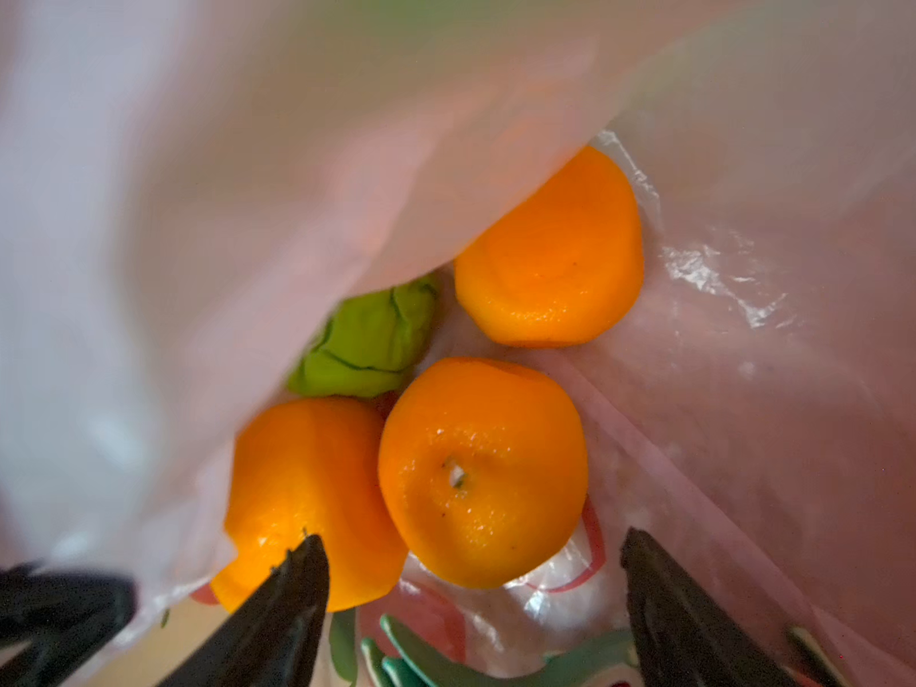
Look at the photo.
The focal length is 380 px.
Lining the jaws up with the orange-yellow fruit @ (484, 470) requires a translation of 0.3 cm to the right and 0.0 cm up.
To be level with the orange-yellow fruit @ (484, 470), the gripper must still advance 2.5 cm.
